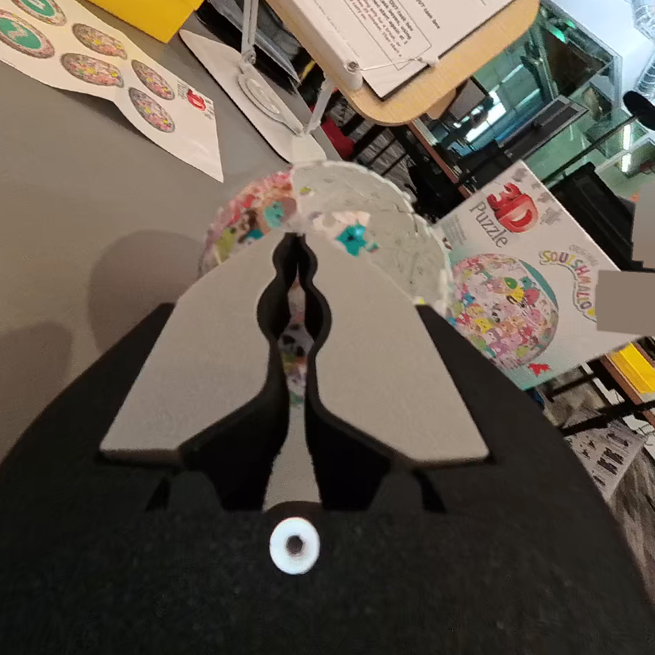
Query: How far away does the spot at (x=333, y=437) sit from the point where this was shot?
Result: about 0.073 m
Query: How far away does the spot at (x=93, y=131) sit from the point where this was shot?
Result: about 0.244 m
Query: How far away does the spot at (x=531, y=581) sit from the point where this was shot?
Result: about 0.053 m
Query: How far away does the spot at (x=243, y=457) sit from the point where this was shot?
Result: about 0.072 m
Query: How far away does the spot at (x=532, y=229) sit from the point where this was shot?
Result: about 0.399 m
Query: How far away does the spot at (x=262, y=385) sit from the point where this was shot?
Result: about 0.076 m
